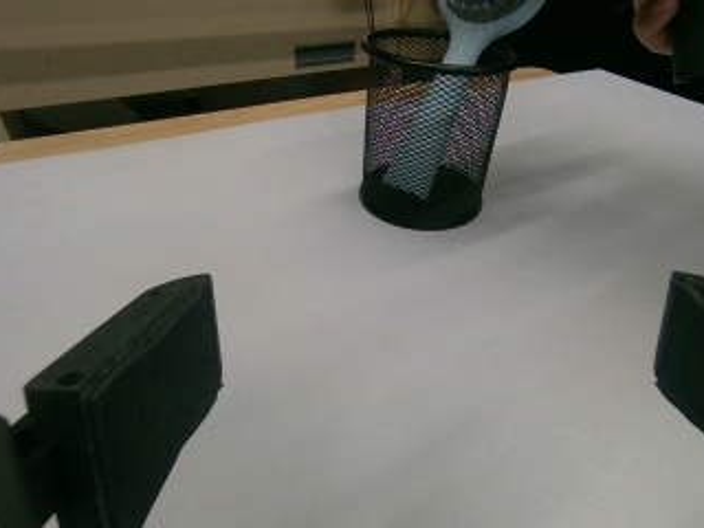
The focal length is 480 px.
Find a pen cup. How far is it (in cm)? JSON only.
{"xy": [434, 104], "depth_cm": 25.3}
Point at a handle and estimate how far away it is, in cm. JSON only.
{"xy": [700, 51], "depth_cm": 26.7}
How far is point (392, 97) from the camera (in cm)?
26.0
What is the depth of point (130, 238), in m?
0.272
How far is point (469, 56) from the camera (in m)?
0.285
